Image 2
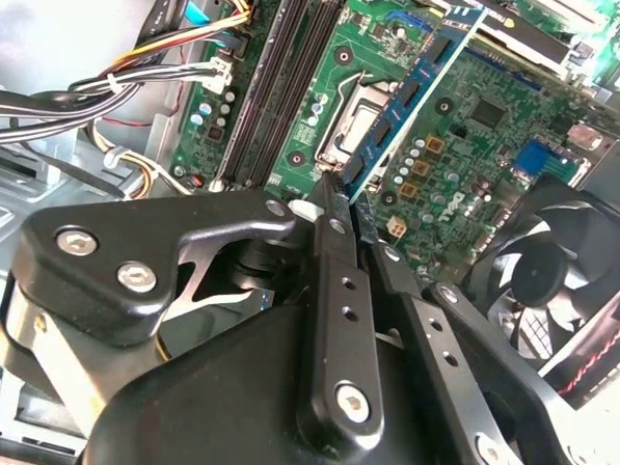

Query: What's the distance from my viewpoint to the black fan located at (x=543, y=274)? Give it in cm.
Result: 21.6 cm
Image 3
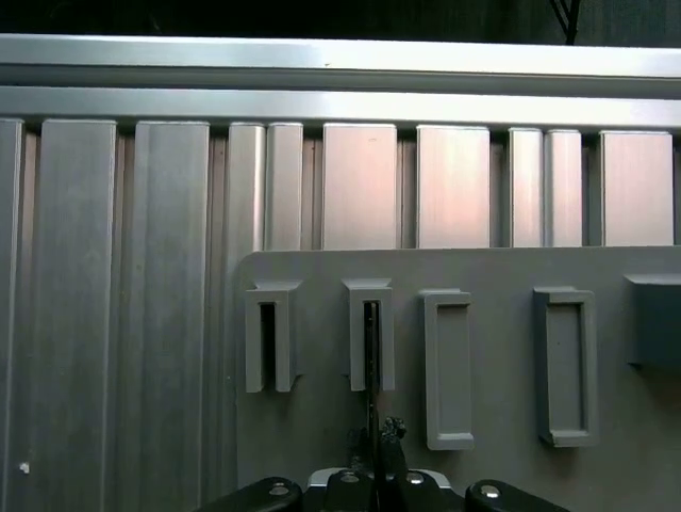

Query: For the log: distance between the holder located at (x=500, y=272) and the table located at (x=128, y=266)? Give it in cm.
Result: 15.3 cm
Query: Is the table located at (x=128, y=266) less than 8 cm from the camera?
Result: No
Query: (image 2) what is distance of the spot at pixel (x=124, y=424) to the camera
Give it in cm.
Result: 5.6 cm
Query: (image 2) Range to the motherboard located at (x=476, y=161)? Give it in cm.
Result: 29.2 cm
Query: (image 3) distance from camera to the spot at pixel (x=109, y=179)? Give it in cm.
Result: 17.6 cm
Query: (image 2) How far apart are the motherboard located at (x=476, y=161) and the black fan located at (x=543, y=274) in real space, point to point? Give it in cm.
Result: 10.5 cm
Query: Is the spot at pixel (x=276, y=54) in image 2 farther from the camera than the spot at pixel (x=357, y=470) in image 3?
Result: Yes
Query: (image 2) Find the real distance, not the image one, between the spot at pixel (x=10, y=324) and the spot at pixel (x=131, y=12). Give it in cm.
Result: 25.0 cm
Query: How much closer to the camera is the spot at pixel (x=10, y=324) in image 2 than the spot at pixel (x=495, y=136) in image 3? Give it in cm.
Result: 10.4 cm
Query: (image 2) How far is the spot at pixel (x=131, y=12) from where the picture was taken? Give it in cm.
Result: 26.2 cm
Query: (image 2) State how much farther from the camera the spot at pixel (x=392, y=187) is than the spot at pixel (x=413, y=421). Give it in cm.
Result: 22.4 cm
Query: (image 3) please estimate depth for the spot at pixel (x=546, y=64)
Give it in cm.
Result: 18.0 cm
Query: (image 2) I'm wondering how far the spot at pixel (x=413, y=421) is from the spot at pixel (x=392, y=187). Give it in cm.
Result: 23.8 cm
